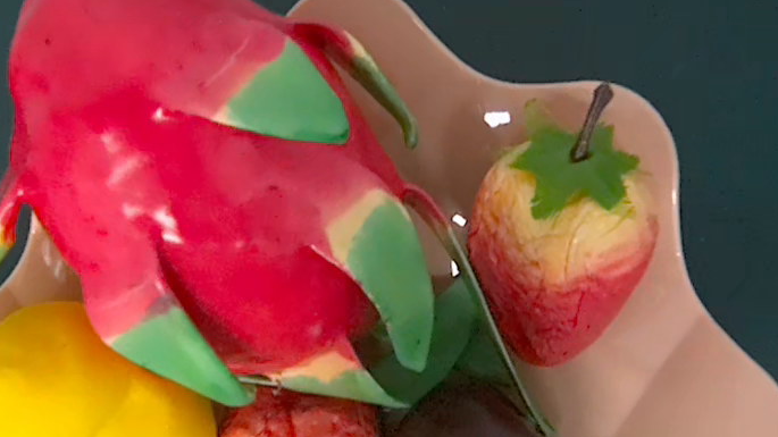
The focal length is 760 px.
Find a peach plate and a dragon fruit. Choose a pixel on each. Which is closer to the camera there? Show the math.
Peach plate: at (668, 412), depth ≈ 23.3 cm
Dragon fruit: at (199, 167), depth ≈ 17.0 cm
Comparison: 17.0 < 23.3
Closer: dragon fruit
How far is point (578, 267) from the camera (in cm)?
19.9
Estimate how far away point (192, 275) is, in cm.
18.1
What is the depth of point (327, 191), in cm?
17.9
